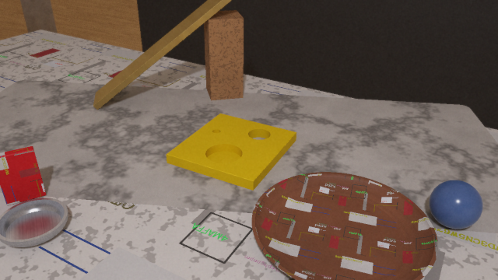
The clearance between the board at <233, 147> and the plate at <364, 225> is 19 mm.
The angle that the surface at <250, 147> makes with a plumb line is 90°.
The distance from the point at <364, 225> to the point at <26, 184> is 301 mm.
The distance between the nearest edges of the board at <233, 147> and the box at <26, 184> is 118 mm.
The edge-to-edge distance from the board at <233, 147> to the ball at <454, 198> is 151 mm.
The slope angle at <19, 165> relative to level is 90°.
